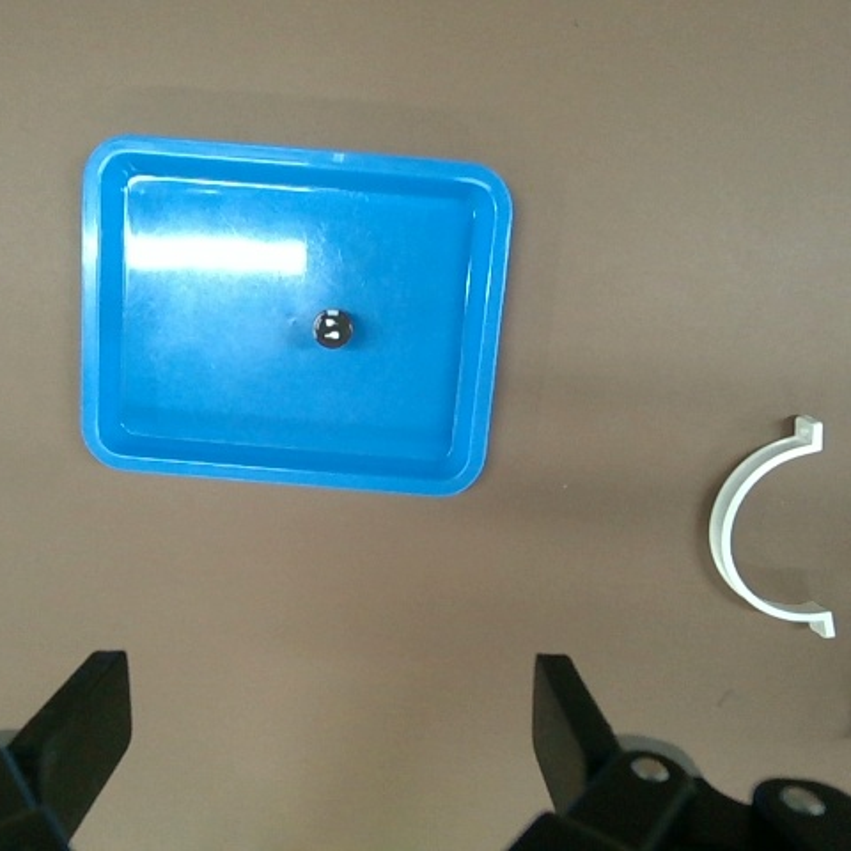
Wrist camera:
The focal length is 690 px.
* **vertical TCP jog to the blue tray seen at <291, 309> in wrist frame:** 0.129 m up.
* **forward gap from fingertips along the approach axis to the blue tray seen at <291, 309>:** 0.418 m.
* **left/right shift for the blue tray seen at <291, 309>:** 0.059 m left.
